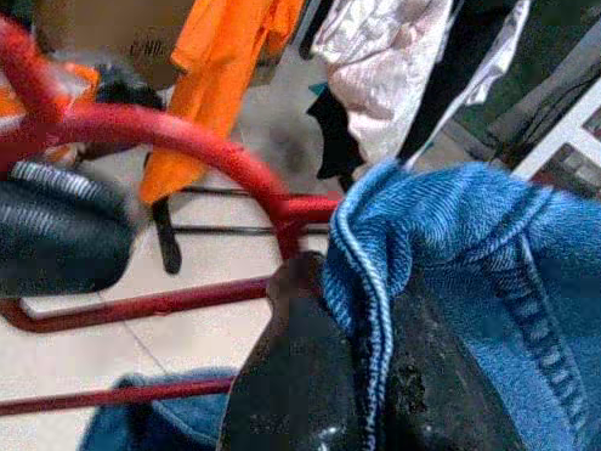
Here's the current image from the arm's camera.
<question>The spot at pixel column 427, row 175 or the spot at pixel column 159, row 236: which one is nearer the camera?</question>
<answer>the spot at pixel column 427, row 175</answer>
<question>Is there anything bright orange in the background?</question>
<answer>Yes, there is bright orange fabric in the background.</answer>
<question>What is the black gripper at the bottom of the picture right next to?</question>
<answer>It is right next to a piece of blue denim.</answer>
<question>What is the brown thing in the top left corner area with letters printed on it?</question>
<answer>A cardboard box</answer>
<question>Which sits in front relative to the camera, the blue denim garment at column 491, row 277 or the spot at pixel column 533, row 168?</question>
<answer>the blue denim garment at column 491, row 277</answer>
